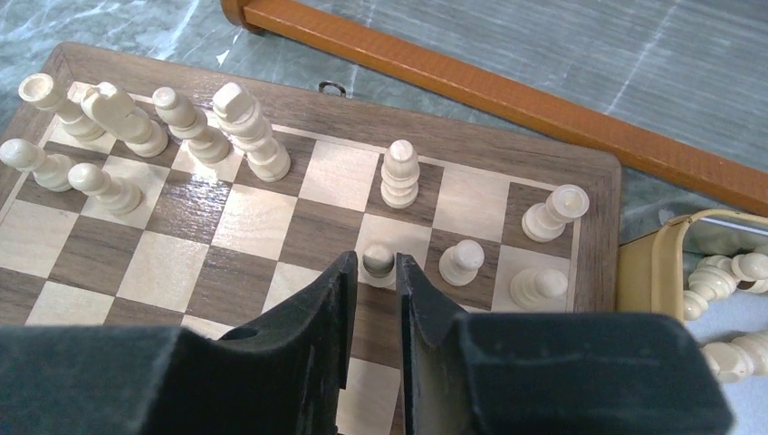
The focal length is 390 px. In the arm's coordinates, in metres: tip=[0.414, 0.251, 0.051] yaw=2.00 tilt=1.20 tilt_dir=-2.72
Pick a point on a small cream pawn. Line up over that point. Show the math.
Small cream pawn: at (378, 258)
Where the gripper would land: (375, 264)
Gap right in the picture ≈ 0.001 m
Gap up in the picture ≈ 0.002 m
Picture right, in the arm's axes = (cos(yaw), sin(yaw)) = (cos(2.00), sin(2.00)) = (-0.416, 0.909)
Picture up, in the arm's axes = (-sin(yaw), cos(yaw)) = (-0.909, -0.416)
Move = gap right × picture right + gap up × picture up = 0.001 × (-0.416, 0.909) + 0.002 × (-0.909, -0.416) = (-0.002, 0.000) m
Target = tip + move = (0.414, 0.251) + (-0.002, 0.000) = (0.412, 0.251) m
Distance to move = √((-0.002)² + 0.000²) = 0.002 m
Lined up already (within 0.02 m)? 0.002 < 0.02, so yes
